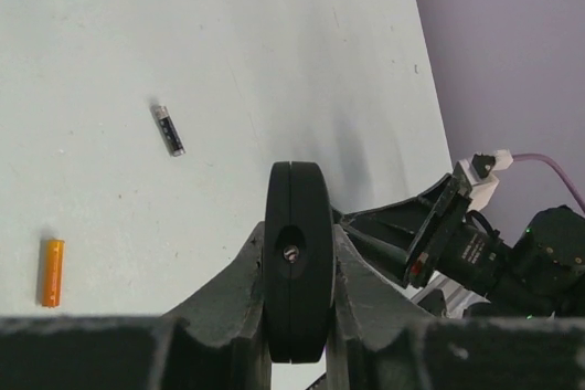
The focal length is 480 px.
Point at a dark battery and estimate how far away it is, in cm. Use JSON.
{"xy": [159, 109], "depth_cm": 39.0}
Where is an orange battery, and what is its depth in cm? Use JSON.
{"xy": [55, 244], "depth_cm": 31.3}
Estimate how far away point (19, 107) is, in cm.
31.4
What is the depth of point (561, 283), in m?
0.396
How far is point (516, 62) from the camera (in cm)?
76.2
